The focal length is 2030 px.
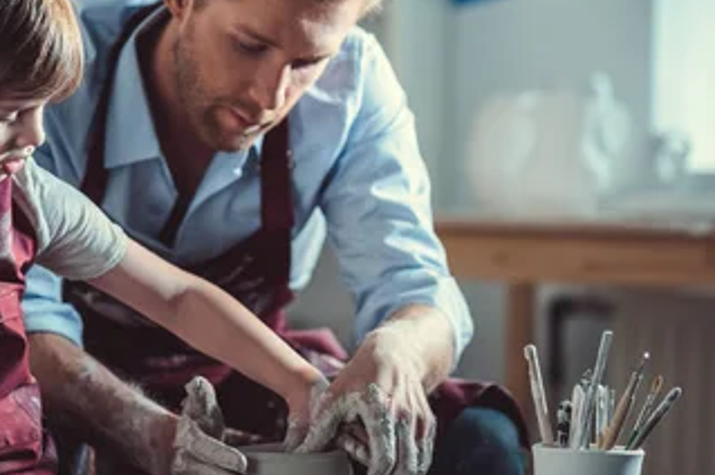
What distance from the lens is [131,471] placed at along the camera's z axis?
2.00 meters

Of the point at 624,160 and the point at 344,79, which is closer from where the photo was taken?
the point at 344,79

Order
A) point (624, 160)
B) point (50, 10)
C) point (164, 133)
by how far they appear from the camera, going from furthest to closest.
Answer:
point (624, 160) > point (164, 133) > point (50, 10)

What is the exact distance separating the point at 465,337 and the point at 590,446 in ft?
1.80

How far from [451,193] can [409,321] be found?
6.25 ft

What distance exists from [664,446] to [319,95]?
1.74 m

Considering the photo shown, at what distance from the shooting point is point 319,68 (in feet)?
6.67

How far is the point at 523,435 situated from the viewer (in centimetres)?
213

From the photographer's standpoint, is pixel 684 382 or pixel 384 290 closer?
pixel 384 290

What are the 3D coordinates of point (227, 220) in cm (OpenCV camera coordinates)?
(-14, -2, 219)

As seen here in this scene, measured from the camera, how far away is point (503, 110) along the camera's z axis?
355 centimetres

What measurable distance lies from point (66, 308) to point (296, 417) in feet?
1.10

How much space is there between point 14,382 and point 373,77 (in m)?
0.70

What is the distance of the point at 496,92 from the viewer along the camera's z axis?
12.8 ft

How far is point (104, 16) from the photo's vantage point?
7.28ft

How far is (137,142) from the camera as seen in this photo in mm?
2137

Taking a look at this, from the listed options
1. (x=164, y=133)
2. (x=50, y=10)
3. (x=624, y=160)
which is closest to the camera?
(x=50, y=10)

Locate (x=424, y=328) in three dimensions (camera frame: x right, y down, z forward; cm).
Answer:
(7, 9, 207)

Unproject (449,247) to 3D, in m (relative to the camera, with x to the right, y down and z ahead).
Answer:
(0.15, 0.02, 3.33)

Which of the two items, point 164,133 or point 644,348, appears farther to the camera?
point 644,348

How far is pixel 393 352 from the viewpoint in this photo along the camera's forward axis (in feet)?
6.32

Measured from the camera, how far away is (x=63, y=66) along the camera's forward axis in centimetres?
164

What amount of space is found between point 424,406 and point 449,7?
6.88 feet
